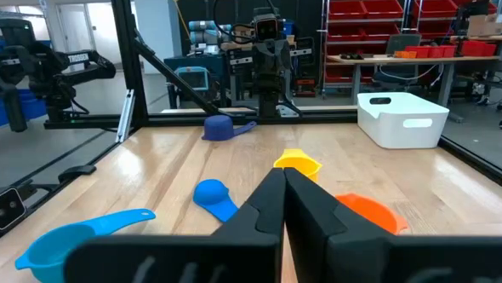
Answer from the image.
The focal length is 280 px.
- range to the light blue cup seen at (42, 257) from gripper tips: 12.3 inches
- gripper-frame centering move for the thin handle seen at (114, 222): left 7.0 inches, then down 6.3 inches
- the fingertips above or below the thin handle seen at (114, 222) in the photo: above
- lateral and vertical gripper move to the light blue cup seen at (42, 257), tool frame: left 9.1 inches, then down 6.6 inches
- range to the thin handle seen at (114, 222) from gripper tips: 11.6 inches
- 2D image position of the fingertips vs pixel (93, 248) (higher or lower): higher
